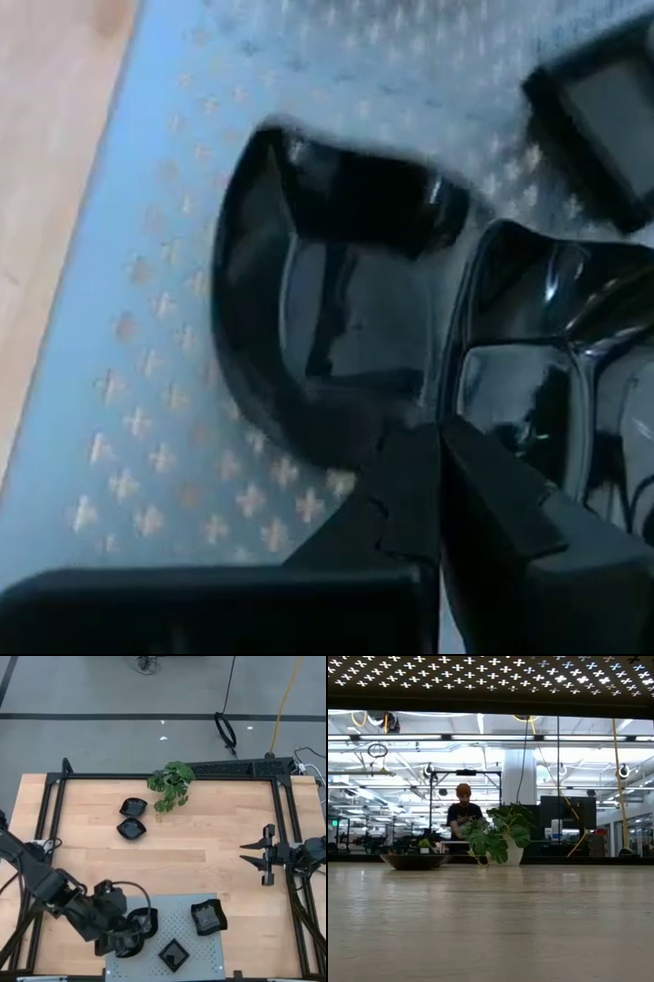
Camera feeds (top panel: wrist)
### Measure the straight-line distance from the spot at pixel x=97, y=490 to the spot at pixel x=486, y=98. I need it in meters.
About 0.175 m.

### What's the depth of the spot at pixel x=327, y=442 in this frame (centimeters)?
About 14.5 cm.

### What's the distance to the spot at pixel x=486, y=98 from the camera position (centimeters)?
About 20.6 cm.

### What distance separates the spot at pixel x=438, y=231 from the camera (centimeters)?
About 16.2 cm.

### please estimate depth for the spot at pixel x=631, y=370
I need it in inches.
About 5.2 in.

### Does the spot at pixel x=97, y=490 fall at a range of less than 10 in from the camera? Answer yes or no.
Yes.

